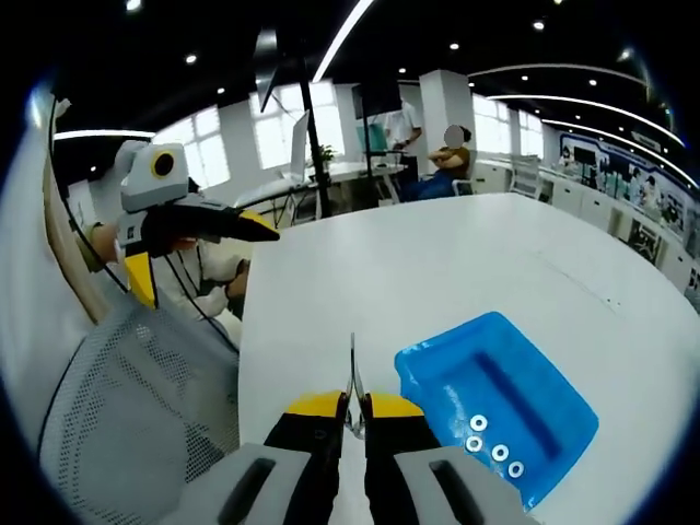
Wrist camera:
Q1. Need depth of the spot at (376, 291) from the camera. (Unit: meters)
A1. 0.347

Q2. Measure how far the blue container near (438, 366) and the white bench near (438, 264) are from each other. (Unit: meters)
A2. 0.228

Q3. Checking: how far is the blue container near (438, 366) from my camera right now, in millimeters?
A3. 204

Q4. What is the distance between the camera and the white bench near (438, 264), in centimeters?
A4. 39.0

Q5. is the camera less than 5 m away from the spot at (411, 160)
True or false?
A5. true

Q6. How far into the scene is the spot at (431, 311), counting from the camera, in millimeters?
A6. 293

